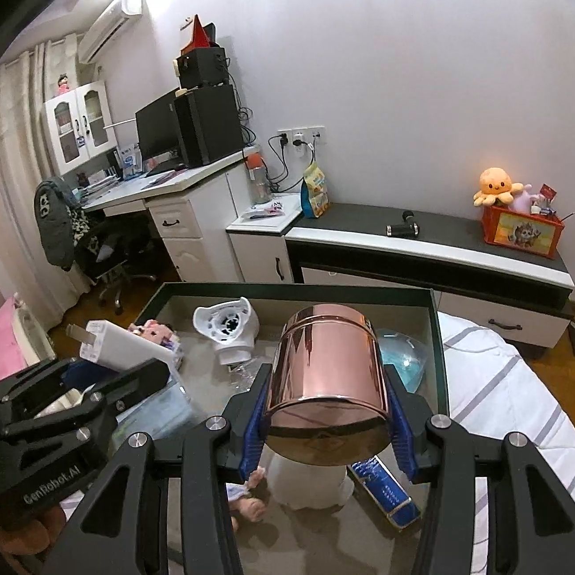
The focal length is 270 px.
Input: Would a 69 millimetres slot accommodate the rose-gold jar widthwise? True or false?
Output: true
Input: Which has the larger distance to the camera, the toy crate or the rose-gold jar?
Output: the toy crate
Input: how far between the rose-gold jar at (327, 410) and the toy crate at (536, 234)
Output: about 1104 millimetres
